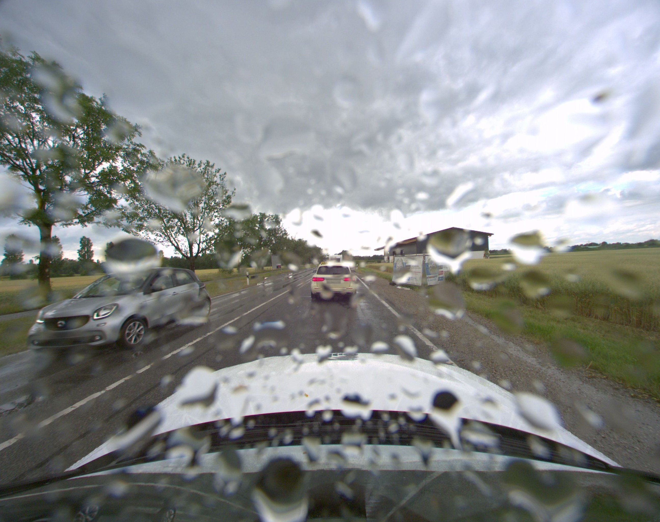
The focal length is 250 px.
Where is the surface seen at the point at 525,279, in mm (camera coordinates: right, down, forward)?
(6954, 736, 8998)

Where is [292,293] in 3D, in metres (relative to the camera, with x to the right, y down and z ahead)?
(-1.97, 1.60, 11.71)

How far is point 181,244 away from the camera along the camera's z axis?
2981cm

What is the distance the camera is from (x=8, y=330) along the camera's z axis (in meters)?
7.12

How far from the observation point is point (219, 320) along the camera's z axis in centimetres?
679

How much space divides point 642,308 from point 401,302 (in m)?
5.77

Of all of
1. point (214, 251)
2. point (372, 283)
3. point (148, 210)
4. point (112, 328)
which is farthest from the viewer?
point (214, 251)

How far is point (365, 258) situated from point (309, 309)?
66.9 metres

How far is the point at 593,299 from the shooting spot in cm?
668

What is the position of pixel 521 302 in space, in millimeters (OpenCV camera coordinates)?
(6710, 1511, 8859)

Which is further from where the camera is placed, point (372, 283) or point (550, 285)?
point (372, 283)

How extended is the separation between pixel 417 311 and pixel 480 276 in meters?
6.43

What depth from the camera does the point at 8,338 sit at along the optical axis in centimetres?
630

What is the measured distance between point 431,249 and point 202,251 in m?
64.8

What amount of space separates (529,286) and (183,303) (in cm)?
1085

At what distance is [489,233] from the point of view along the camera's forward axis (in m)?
74.9

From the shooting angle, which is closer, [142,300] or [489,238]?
[142,300]

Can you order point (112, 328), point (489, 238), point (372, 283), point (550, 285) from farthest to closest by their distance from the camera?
point (489, 238) > point (372, 283) > point (550, 285) > point (112, 328)

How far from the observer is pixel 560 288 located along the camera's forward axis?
739 cm

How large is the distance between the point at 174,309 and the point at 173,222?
844 inches

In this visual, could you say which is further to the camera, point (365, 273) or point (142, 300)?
point (365, 273)

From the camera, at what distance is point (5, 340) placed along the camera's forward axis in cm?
598

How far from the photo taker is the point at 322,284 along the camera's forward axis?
358 inches
